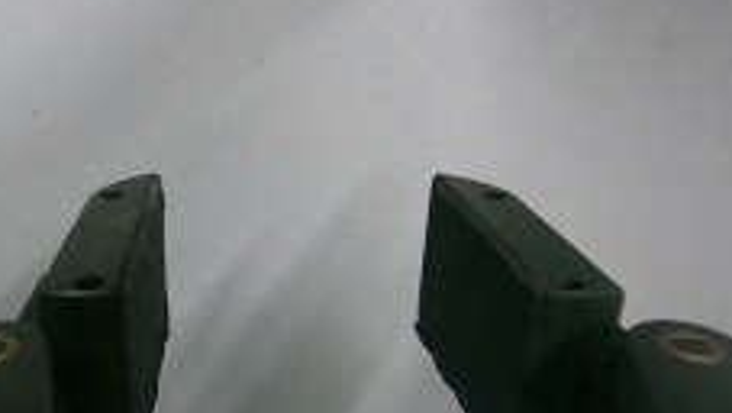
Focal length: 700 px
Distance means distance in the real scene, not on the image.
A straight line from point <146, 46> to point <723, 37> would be 0.130 metres long.
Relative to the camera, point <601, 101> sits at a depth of 0.162 metres.
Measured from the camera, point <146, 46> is 0.140 metres away.
